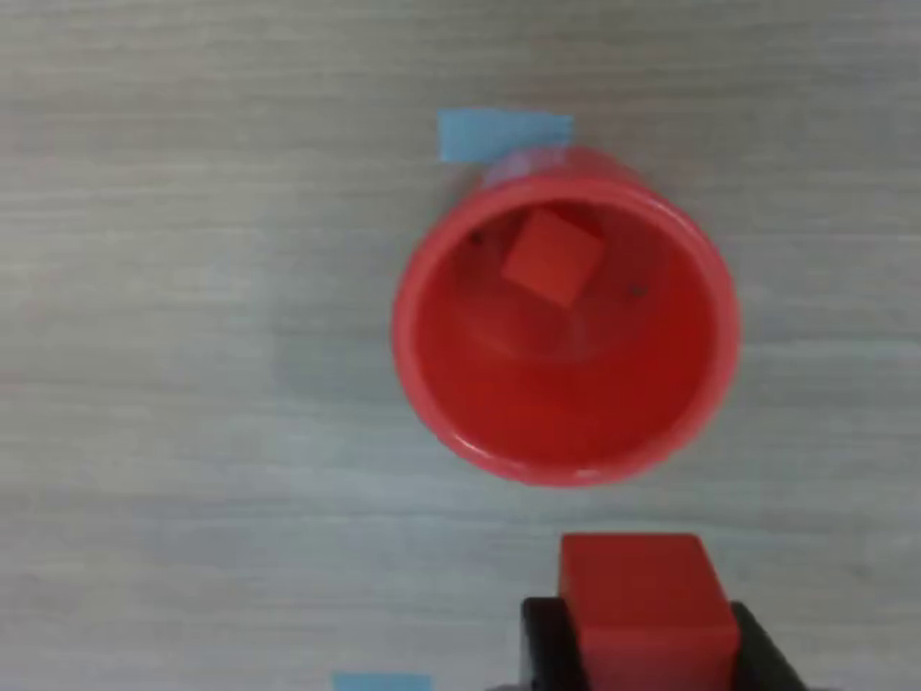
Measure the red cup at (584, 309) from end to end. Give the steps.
Actual span ≈ 9.3 cm
Endpoints: (451, 447), (680, 212)
Apparent span = sqrt((680 - 451)^2 + (447 - 212)^2) = 328 px
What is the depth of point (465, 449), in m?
0.258
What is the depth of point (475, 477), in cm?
35.3
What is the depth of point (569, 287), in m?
0.277
